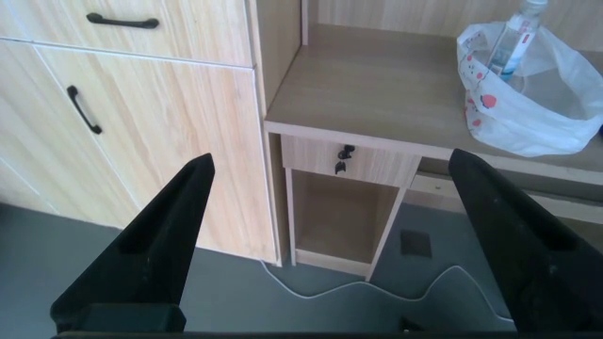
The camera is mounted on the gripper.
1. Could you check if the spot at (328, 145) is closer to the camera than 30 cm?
no
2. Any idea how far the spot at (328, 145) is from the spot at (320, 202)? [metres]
0.535 m
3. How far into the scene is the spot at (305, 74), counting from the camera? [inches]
28.3 in
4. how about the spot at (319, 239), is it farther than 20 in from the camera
yes
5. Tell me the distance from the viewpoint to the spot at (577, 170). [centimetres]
55.2 cm
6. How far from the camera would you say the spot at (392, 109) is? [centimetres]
64.4 cm
